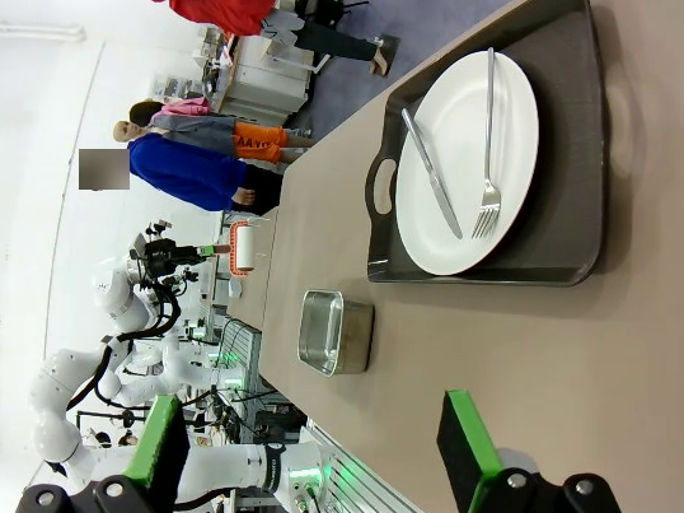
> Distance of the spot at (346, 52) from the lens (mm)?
~2743 millimetres
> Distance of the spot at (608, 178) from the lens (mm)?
~334 millimetres
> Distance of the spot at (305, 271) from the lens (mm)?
~1004 millimetres
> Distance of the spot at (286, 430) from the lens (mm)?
~2451 millimetres
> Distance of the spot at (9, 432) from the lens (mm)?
~3651 millimetres
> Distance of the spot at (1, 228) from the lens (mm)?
~3709 millimetres
